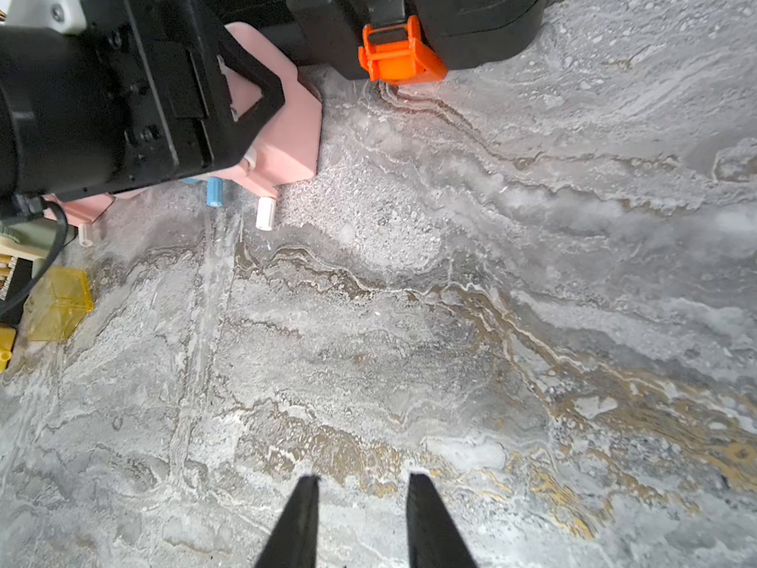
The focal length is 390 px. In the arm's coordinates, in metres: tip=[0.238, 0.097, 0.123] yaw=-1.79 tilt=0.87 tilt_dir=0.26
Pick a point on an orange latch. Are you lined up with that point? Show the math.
Orange latch: at (398, 54)
Going straight down, the gripper lands at: (481, 448)
Error right in the picture ≈ -0.018 m
Error up in the picture ≈ 0.187 m
Picture right, in the arm's axes = (cos(yaw), sin(yaw)) = (cos(-1.79), sin(-1.79)) = (-0.217, -0.976)
Picture up, in the arm's axes = (-sin(yaw), cos(yaw)) = (0.976, -0.217)
Move = error right * picture right + error up * picture up = -0.018 * (-0.217, -0.976) + 0.187 * (0.976, -0.217) = (0.186, -0.023) m
New position = tip + move = (0.238, 0.097) + (0.186, -0.023) = (0.424, 0.074) m
Length of the move = sqrt(0.186^2 + (-0.023)^2) = 0.187 m
Lined up (within 0.02 m)? 0.187 >= 0.02, so no
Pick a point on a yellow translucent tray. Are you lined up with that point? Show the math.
Yellow translucent tray: at (58, 304)
Going straight down, the gripper lands at: (481, 448)
Error right in the picture ≈ -0.371 m
Error up in the picture ≈ 0.097 m
Picture right, in the arm's axes = (cos(yaw), sin(yaw)) = (cos(-1.79), sin(-1.79)) = (-0.217, -0.976)
Picture up, in the arm's axes = (-sin(yaw), cos(yaw)) = (0.976, -0.217)
Move = error right * picture right + error up * picture up = -0.371 * (-0.217, -0.976) + 0.097 * (0.976, -0.217) = (0.175, 0.341) m
New position = tip + move = (0.238, 0.097) + (0.175, 0.341) = (0.413, 0.438) m
Length of the move = sqrt(0.175^2 + 0.341^2) = 0.383 m
Lined up (within 0.02 m)? 0.383 >= 0.02, so no
